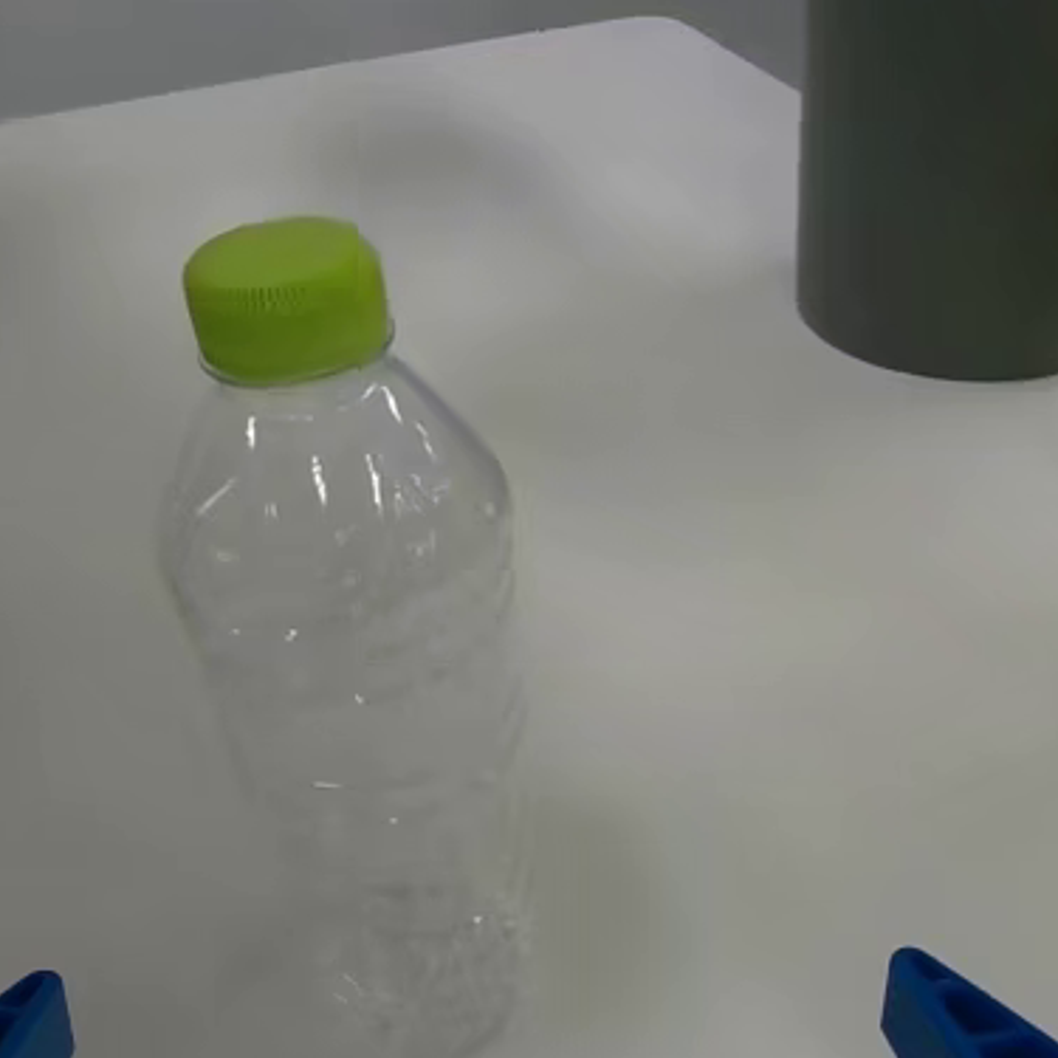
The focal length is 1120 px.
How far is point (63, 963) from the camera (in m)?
0.310
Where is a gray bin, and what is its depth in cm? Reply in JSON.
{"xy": [988, 77], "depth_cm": 41.2}
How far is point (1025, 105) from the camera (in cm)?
41.4
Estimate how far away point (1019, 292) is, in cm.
47.0
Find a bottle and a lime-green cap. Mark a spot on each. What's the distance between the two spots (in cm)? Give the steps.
Bottle: pixel (345, 579), depth: about 18.1 cm
Lime-green cap: pixel (280, 303), depth: about 16.2 cm
Gap in the image plane: about 4.0 cm
Depth gap = 18.1 - 16.2 = 1.9 cm
Straight-line distance = sqrt(gap in the image plane^2 + depth gap^2) = sqrt(4.0^2 + 1.9^2) = 4.4 cm
